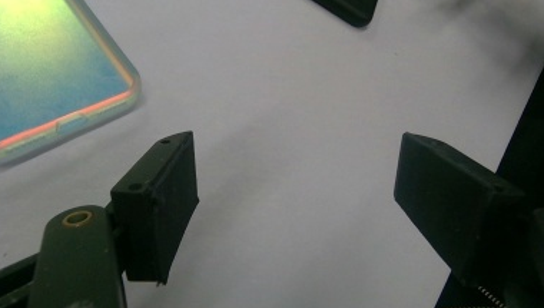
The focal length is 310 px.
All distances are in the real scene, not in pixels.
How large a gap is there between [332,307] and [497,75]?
27.5 centimetres

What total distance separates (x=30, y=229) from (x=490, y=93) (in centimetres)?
33.6

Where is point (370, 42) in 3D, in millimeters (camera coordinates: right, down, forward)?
(76, -86, 240)

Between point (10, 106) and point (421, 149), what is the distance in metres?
0.162

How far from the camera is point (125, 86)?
152mm

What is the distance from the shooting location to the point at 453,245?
3.14 inches

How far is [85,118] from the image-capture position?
139mm

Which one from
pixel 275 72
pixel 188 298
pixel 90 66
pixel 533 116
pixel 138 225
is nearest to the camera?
pixel 138 225

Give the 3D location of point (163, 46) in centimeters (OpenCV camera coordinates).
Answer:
(-6.0, -5.9, 16.9)

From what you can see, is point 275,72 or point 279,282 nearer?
point 279,282

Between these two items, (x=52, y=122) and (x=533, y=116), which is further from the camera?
(x=533, y=116)

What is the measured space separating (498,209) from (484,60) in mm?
288

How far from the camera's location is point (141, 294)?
0.121 metres

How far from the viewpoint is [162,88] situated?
0.159 metres

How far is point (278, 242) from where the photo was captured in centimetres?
15.1

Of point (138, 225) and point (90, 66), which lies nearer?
point (138, 225)

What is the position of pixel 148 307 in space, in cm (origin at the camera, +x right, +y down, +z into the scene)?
(-4.9, 6.0, 12.1)

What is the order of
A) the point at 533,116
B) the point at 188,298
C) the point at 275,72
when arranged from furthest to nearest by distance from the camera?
the point at 533,116, the point at 275,72, the point at 188,298

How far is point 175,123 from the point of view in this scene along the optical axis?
15.5 centimetres

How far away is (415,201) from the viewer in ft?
0.311

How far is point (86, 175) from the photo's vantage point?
130mm

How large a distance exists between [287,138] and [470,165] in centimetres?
10.7

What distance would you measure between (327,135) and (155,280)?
0.137 meters
